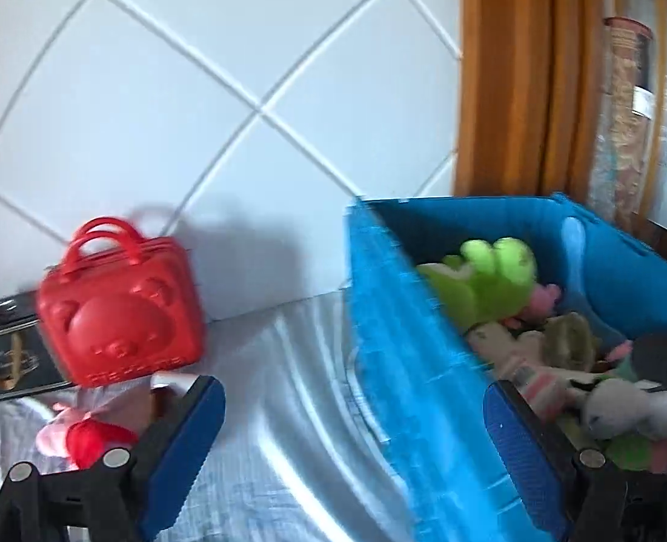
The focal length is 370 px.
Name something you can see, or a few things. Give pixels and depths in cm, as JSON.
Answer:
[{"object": "blue bin", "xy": [413, 368], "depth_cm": 32.3}, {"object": "white tiled wall", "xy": [171, 83], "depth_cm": 56.4}, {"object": "red bear-faced bag", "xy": [122, 320], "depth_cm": 54.0}, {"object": "pale wrinkled cloth", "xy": [262, 477], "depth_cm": 46.0}, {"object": "white plush", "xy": [631, 407], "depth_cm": 25.6}, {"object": "green frog plush", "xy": [486, 277], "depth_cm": 43.1}]

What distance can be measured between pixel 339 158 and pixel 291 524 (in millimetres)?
670

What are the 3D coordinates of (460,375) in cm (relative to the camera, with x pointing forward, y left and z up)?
(23.1, -8.5, -7.0)

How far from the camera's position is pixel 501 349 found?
1.418 feet

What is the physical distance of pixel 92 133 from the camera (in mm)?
539

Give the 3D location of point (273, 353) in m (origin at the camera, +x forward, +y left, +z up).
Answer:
(0.699, 0.116, -0.158)

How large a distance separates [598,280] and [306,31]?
2.256 ft

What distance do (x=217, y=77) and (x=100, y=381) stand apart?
60.1 centimetres

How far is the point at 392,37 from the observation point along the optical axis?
0.674m

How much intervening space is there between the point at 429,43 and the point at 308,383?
2.496 ft

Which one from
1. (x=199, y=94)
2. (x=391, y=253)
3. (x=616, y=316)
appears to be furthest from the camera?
(x=199, y=94)

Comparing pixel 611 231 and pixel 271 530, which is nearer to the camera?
pixel 271 530

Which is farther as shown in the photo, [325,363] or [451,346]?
[325,363]

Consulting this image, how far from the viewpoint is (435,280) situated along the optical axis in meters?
0.430

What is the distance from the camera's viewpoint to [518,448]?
3.00 inches

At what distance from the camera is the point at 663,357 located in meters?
0.087

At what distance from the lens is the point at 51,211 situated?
21.96 inches

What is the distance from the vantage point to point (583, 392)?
29.2 centimetres
